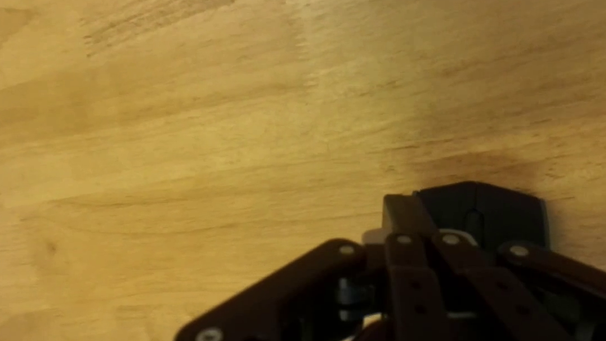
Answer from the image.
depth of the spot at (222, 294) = 24.6 cm
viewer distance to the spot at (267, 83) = 21.0 cm
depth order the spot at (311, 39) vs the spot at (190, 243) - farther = the spot at (190, 243)
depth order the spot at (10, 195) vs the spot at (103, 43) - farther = the spot at (10, 195)
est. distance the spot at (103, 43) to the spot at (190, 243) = 12.5 cm
